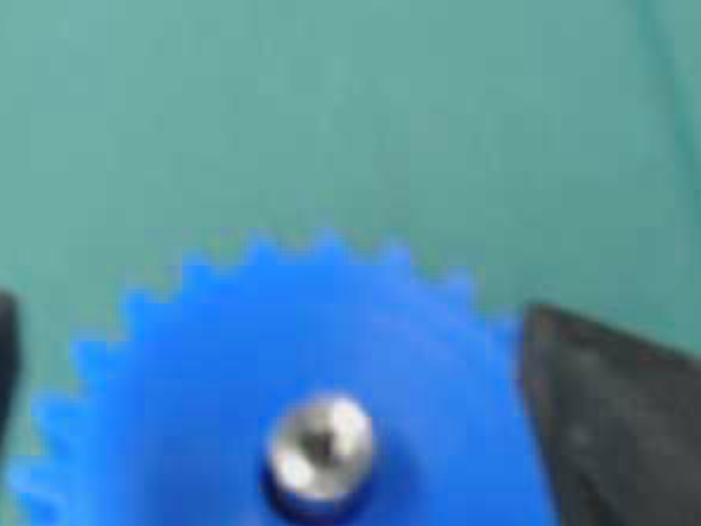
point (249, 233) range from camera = 248 mm
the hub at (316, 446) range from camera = 175 mm
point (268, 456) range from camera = 178 mm
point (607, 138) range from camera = 257 mm
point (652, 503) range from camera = 124 mm
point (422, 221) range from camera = 250 mm
